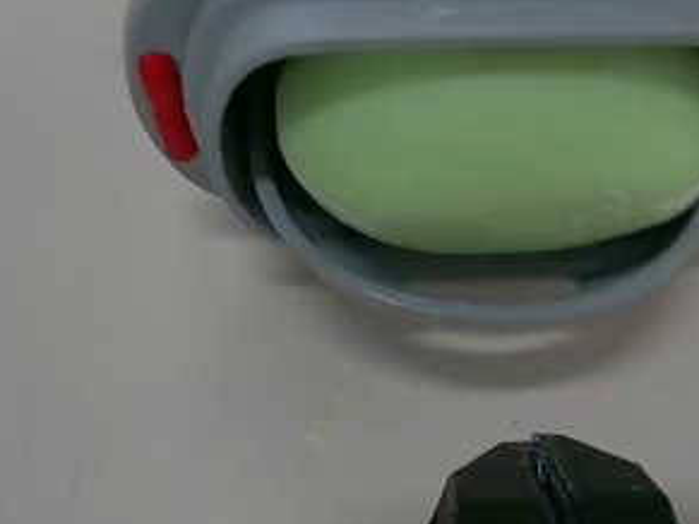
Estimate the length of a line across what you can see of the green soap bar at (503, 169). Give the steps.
Physical size: about 2.2 cm
Endpoints: (502, 52), (505, 252)
Size in pixels = sqrt((505 - 502)^2 + (252 - 52)^2) = 200 px
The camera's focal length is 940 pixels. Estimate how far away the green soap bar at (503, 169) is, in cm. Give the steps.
Distance from the camera = focal length * physical size / size in pixels = 940 * 2.2 / 200 = 10.3 cm
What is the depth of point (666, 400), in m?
0.125
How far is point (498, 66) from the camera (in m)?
0.095
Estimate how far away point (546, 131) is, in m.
0.096
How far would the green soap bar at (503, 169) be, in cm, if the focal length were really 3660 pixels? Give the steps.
Distance from the camera = focal length * physical size / size in pixels = 3660 * 2.2 / 200 = 40.3 cm
